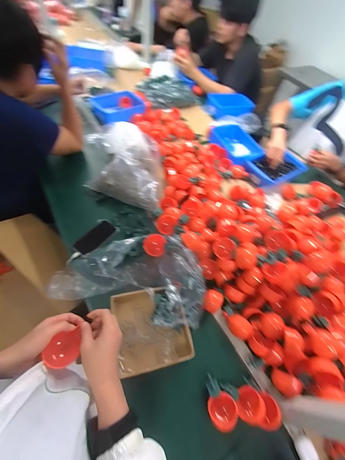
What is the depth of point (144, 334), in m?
0.53
